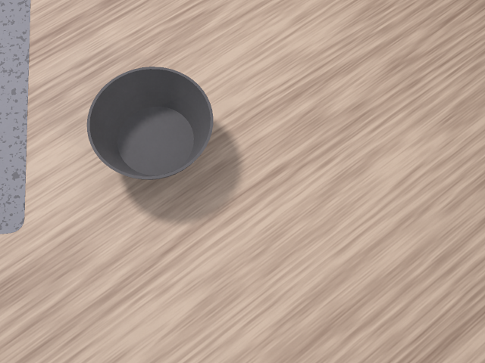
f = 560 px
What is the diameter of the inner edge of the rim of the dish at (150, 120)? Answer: 3.3 inches.
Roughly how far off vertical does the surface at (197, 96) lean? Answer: 20°.
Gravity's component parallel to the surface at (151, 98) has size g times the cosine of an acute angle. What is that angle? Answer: 26°.
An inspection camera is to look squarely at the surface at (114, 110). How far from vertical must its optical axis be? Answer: 66°.
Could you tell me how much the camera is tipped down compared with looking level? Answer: 69°.
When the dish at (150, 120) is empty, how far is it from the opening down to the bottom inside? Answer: 1.3 inches.
